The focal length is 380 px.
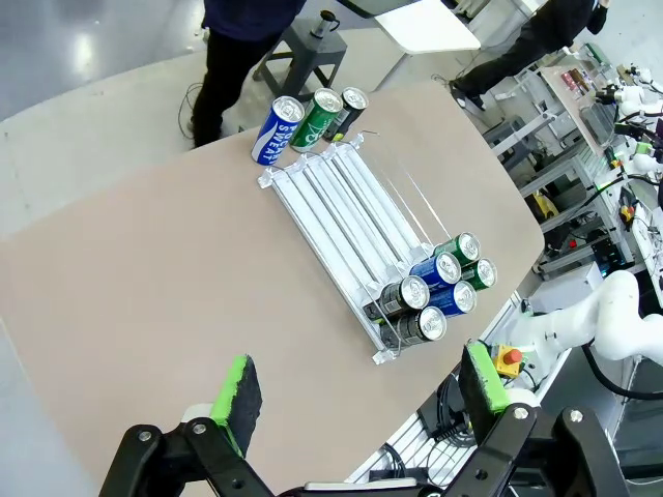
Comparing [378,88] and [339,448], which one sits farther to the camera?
[378,88]

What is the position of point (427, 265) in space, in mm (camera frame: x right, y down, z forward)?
(153, 19, 584)

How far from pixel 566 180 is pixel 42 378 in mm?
3060

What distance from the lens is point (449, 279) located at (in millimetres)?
560

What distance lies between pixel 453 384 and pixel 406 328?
14.95 inches

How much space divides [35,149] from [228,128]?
932 mm

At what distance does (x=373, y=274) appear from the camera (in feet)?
2.185

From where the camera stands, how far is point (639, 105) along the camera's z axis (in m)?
1.516

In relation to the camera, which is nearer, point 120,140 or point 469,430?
point 469,430

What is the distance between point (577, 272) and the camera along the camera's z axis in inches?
78.45

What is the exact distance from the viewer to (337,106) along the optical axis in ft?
1.958

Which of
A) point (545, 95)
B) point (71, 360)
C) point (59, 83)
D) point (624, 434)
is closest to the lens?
point (71, 360)

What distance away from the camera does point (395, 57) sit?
2.424 meters

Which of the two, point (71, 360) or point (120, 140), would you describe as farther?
point (120, 140)

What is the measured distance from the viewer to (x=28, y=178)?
119.5 centimetres

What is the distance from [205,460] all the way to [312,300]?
1.714ft

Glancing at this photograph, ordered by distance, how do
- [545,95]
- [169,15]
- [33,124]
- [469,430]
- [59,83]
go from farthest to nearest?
1. [545,95]
2. [169,15]
3. [59,83]
4. [33,124]
5. [469,430]

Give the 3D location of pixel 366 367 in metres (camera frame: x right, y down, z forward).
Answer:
(0.059, 0.190, 0.609)

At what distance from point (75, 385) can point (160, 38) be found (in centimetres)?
200.2

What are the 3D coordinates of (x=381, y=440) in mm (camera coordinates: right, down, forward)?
(86, 314, 575)

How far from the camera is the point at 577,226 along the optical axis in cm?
240.0

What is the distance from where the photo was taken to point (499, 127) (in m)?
2.230

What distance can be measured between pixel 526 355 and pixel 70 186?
1747 millimetres
